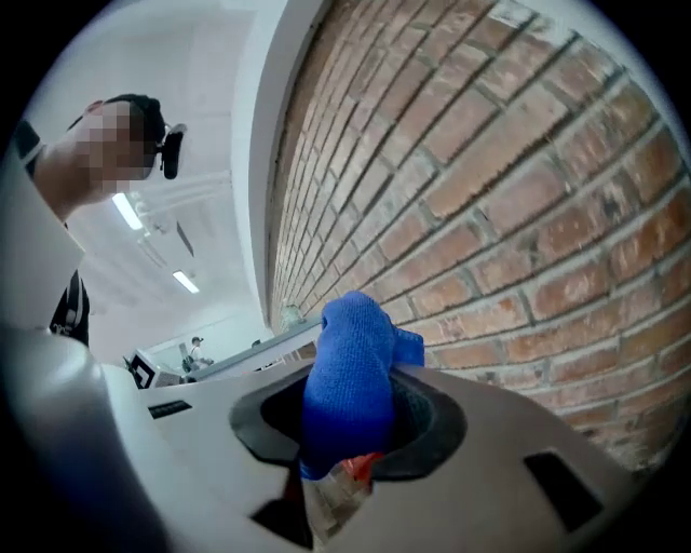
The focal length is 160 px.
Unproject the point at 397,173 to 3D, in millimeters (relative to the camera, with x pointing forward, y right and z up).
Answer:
(244, 85, 178)

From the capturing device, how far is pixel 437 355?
0.932 feet

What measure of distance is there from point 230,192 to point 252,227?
1.508m

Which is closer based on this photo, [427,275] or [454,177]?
[454,177]

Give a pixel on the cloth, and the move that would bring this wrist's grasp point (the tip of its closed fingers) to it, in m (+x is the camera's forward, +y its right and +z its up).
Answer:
(351, 378), offset (-0.041, 0.008, 0.008)

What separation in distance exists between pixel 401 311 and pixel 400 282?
66mm

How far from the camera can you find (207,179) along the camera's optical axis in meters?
1.412

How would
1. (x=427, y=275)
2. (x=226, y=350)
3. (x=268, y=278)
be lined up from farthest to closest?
1. (x=226, y=350)
2. (x=268, y=278)
3. (x=427, y=275)

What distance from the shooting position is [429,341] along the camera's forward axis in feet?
0.964

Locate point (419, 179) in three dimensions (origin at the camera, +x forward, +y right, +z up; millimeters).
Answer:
(220, 111, 153)

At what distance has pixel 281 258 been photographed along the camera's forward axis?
0.986 meters

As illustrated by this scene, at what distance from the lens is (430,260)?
251 mm

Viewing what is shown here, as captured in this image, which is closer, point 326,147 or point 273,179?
point 326,147

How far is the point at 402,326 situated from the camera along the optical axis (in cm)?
34.4

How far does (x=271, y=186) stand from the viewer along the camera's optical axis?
741 millimetres

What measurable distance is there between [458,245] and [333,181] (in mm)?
329

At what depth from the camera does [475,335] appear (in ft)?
0.709

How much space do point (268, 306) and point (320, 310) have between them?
2.261 metres
